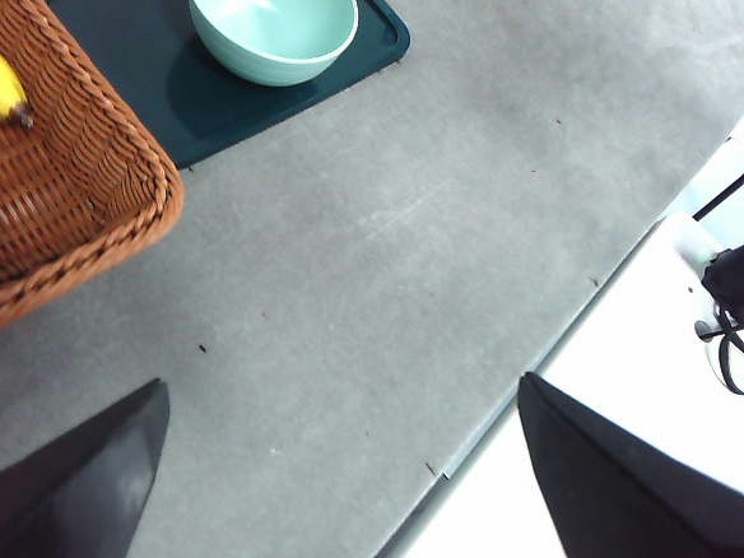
end effector advance needed to reach the bowl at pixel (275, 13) ... 391 mm
wrist-cam fingertip alignment to the bowl ... left: 57 mm and up: 88 mm
the dark tray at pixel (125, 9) left or right of hand ... left
gripper line to the dark tray, vertical (wrist cam) ... up: 89 mm
left/right shift for the basket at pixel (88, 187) ... left: 152 mm
the dark tray depth along approach from the fingertips ... 348 mm
